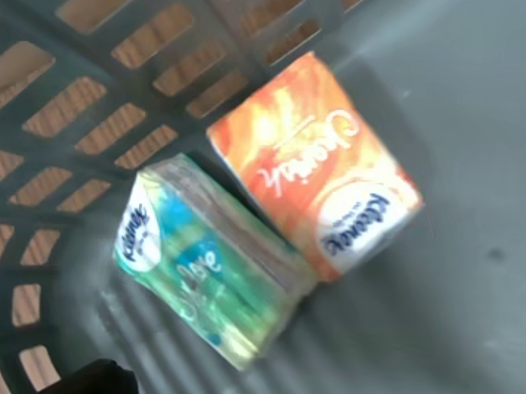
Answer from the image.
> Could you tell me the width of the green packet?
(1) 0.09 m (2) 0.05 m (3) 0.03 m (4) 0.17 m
(2) 0.05 m
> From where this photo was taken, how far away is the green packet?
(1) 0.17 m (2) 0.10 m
(1) 0.17 m
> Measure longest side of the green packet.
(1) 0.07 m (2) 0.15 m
(1) 0.07 m
